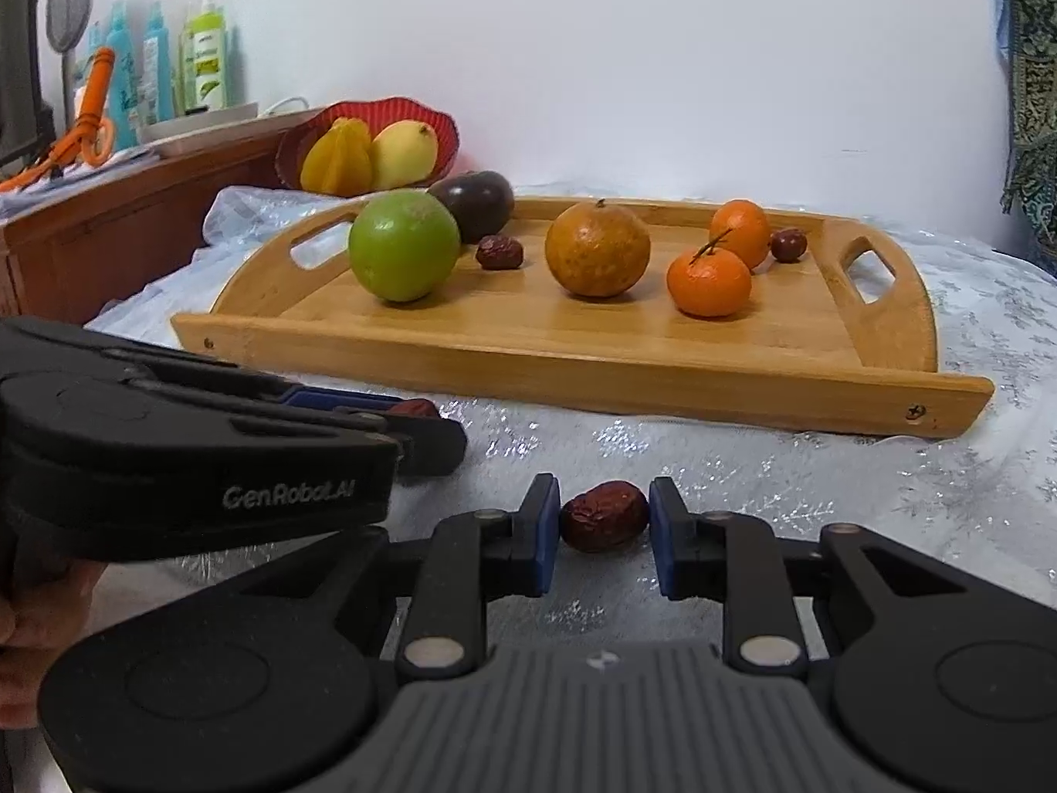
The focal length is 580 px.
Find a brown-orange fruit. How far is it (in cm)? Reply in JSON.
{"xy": [597, 249], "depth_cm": 27.4}
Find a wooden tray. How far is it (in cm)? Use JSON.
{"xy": [582, 365], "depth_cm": 20.7}
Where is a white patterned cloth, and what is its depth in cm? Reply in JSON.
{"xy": [1038, 475], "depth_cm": 17.8}
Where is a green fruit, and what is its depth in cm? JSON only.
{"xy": [403, 245], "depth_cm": 26.7}
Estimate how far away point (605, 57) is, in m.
0.655
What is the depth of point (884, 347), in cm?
22.9
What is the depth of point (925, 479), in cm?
18.1
